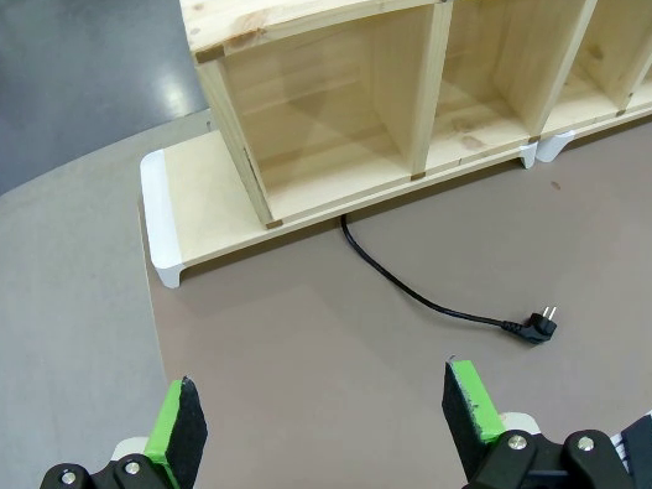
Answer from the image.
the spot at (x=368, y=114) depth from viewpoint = 60.4 cm
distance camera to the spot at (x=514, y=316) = 53.1 cm
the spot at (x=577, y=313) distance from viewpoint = 52.2 cm
